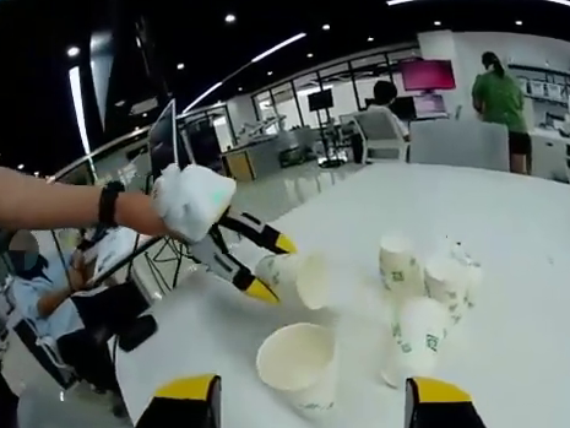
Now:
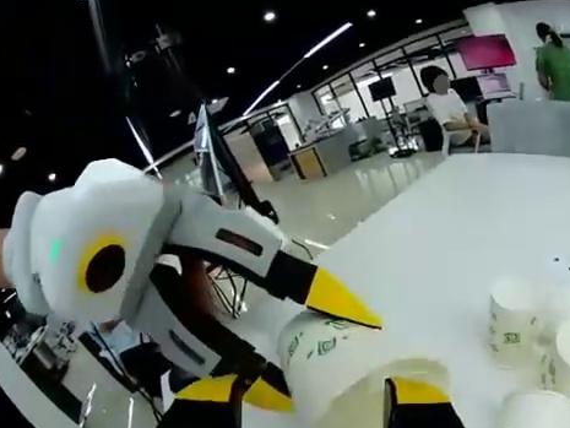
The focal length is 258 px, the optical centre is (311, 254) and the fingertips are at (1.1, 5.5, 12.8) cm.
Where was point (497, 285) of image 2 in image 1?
[385, 238]
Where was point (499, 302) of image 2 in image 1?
[384, 247]
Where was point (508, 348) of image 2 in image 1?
[396, 286]
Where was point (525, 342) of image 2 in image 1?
[408, 281]
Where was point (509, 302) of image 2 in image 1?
[392, 247]
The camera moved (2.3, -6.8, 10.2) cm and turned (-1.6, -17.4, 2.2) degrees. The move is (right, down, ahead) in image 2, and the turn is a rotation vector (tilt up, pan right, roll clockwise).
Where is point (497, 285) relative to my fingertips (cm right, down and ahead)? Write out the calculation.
In image 1: (385, 238)
Lens distortion: too large to triangulate
Depth by eye ≈ 20.5 cm
Right of the camera ≈ 18.3 cm
Down from the camera ≈ 3.0 cm
Offset = (right, down, depth) − fingertips = (18.3, 3.0, 20.5) − (1.1, 5.5, 12.8) = (17.2, -2.5, 7.7) cm
Between the fingers? no
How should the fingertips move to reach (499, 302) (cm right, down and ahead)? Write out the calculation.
In image 1: (384, 247)
Lens distortion: too large to triangulate
Depth by eye ≈ 18.8 cm
Right of the camera ≈ 17.3 cm
Down from the camera ≈ 4.3 cm
Offset = (right, down, depth) − fingertips = (17.3, 4.3, 18.8) − (1.1, 5.5, 12.8) = (16.2, -1.2, 6.0) cm
Between the fingers? no
